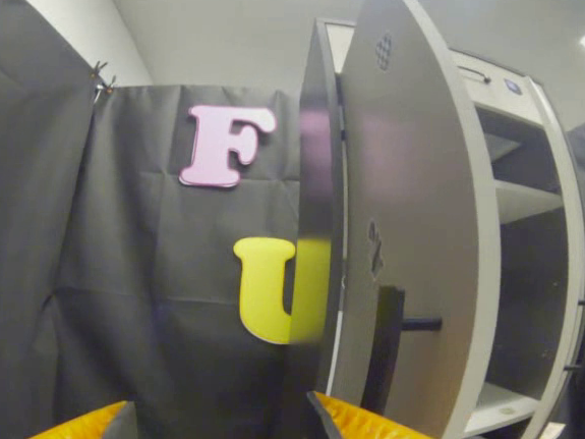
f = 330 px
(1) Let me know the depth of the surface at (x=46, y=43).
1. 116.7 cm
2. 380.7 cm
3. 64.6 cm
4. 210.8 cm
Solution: 3.
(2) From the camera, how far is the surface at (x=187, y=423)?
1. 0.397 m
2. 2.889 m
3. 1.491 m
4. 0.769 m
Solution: 4.
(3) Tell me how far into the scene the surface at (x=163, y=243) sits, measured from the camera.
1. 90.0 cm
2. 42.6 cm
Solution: 1.
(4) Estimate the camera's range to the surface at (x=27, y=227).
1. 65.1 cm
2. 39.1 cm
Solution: 1.
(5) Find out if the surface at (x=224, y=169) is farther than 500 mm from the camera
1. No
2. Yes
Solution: 2.
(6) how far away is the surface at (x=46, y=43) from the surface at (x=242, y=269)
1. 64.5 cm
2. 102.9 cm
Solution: 2.
